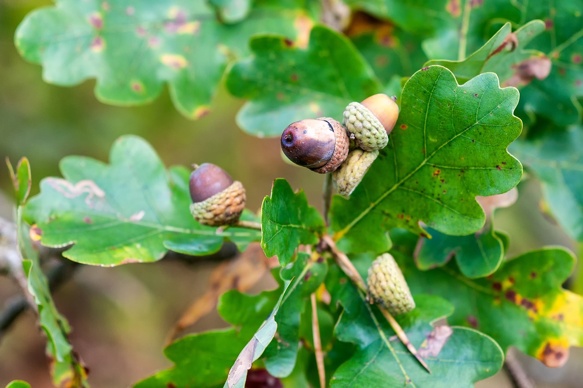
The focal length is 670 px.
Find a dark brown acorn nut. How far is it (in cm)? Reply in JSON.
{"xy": [316, 143], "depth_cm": 18.6}
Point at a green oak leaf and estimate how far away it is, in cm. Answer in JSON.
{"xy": [123, 209], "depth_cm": 24.8}
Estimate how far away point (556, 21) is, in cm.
25.2
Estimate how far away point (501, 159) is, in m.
0.195
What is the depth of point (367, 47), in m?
0.332
